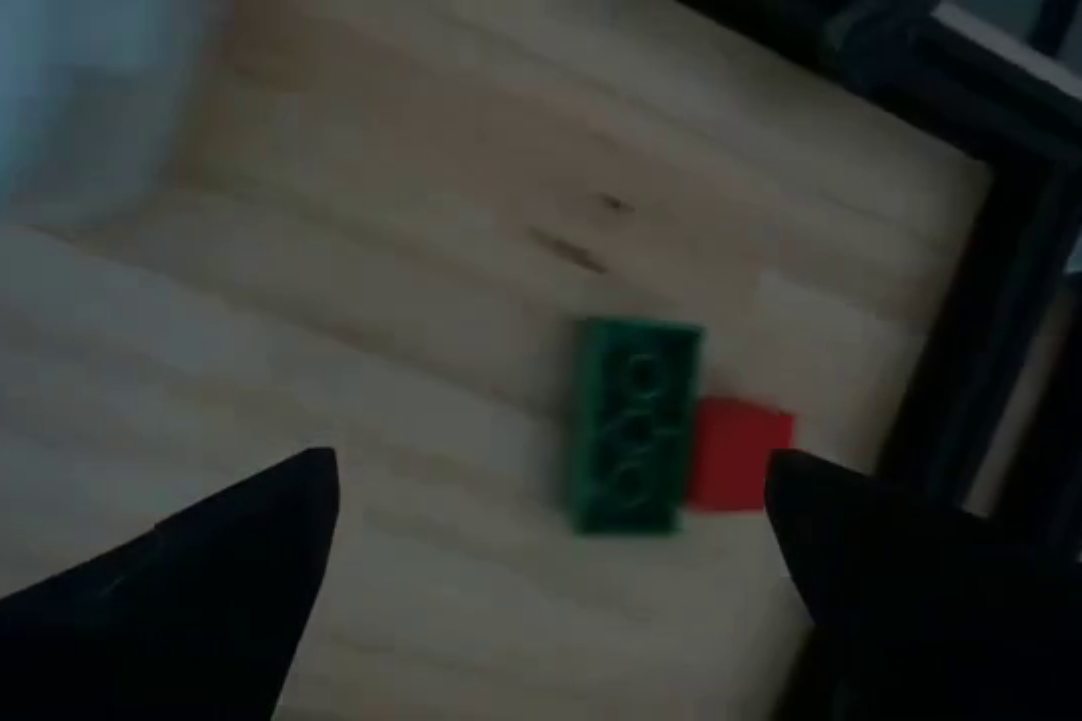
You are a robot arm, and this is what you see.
### Tell me how wide the green block seen at <636, 423> is. (in millimetres)
36 mm

### How long is the green block seen at <636, 423> at its longest point? (in millimetres)
65 mm

### What depth does the camera see the green block seen at <636, 423> at? (in millimetres)
194 mm

